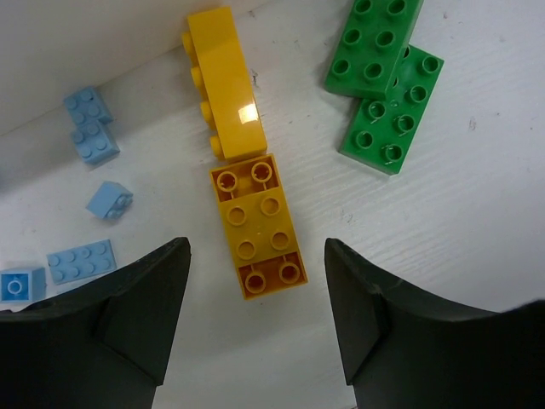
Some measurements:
The gripper tips — how far from the yellow-orange two-by-four plastic brick at <257, 225>?
1.0cm

Where along the depth axis is the green studded brick at <375, 43>, counting from the camera?
15.5cm

Measure the sideways offset of the green studded brick at <375, 43> from the jaws.
right by 5.3cm

